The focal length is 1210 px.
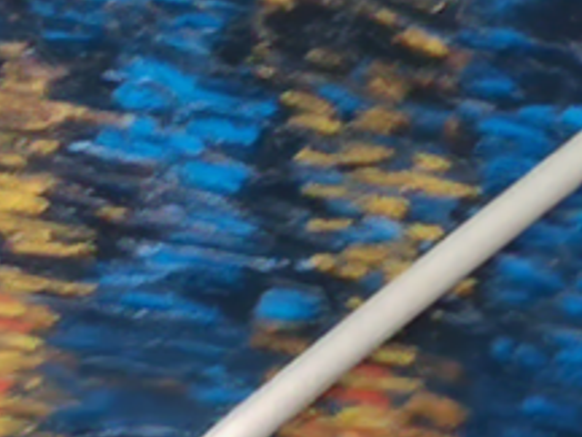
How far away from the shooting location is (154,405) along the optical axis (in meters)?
0.422

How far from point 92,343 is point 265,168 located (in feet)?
0.280

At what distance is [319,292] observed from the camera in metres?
0.434

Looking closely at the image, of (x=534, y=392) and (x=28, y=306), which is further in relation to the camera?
(x=534, y=392)

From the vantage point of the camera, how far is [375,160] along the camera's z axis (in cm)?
43.8

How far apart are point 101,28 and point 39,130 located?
1.62 inches

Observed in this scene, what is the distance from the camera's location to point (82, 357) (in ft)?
1.360

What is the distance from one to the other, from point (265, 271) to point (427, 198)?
6.4 centimetres

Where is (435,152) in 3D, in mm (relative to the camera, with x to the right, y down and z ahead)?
(51, -24, 443)

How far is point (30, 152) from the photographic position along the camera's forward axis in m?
0.407

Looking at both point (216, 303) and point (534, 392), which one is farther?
point (534, 392)

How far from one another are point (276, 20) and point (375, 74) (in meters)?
0.041

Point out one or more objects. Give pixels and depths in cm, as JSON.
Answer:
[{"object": "stick", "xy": [413, 298], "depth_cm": 43.6}]

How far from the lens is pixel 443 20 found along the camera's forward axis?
1.449 feet

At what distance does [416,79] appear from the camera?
440 millimetres

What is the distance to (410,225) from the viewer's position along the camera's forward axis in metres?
0.442

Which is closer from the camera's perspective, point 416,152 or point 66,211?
point 66,211

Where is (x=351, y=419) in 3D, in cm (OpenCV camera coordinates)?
(2.1, 7.1, 44.0)
